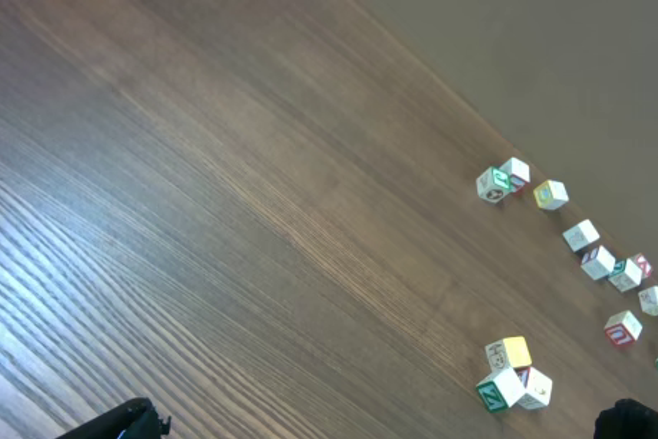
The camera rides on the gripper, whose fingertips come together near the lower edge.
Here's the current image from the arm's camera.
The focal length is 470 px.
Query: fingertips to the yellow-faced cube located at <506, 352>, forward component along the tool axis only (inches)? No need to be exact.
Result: 12 inches
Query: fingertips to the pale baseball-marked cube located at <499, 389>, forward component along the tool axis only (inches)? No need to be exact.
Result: 11 inches
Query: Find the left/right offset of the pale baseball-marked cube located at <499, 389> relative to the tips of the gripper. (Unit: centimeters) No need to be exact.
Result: 11 centimeters right
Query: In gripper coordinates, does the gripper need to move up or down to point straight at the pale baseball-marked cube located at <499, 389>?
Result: down
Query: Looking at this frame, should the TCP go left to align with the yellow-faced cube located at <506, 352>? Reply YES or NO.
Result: NO
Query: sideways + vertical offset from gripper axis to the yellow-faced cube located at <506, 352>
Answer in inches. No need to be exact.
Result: 5 inches right, 8 inches down
